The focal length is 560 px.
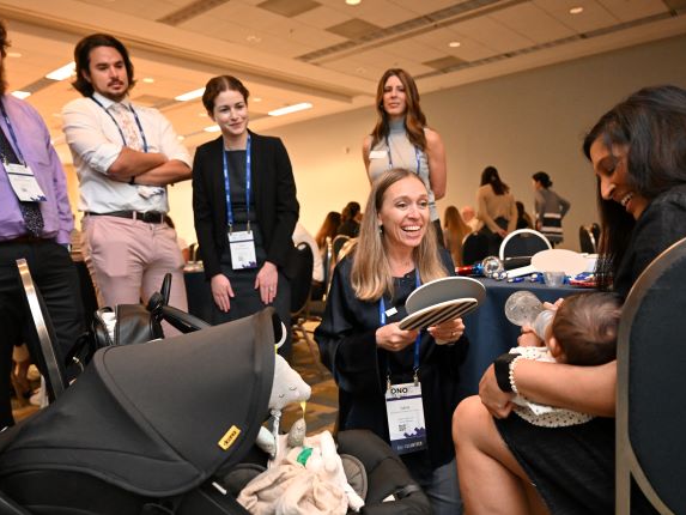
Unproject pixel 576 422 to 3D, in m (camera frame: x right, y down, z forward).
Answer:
(0.47, 0.33, 1.14)

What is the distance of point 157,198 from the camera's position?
2.28 metres

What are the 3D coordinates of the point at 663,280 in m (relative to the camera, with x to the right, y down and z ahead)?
(0.47, 0.03, 0.83)

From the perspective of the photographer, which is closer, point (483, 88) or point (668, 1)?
point (668, 1)

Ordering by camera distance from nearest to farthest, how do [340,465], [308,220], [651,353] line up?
1. [651,353]
2. [340,465]
3. [308,220]

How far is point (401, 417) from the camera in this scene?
174 cm

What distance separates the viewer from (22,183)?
1811 millimetres

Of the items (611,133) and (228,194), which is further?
(228,194)

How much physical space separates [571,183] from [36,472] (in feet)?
33.1

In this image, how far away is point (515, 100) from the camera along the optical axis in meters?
10.3

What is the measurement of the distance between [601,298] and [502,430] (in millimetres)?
369

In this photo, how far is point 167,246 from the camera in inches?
89.1

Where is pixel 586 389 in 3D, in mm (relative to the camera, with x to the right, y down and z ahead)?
(440, 239, 1019)

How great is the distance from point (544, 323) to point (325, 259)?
377cm

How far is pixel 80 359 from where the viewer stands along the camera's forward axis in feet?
5.19

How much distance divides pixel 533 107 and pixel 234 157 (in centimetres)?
891

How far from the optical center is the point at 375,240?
6.28ft

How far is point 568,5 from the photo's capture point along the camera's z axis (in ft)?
22.9

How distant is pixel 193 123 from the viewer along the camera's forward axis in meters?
13.2

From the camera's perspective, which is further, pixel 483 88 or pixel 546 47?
pixel 483 88

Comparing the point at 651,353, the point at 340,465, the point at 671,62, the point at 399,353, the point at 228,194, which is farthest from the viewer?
the point at 671,62

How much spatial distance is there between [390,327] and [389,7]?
241 inches

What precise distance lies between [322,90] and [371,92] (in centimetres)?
98
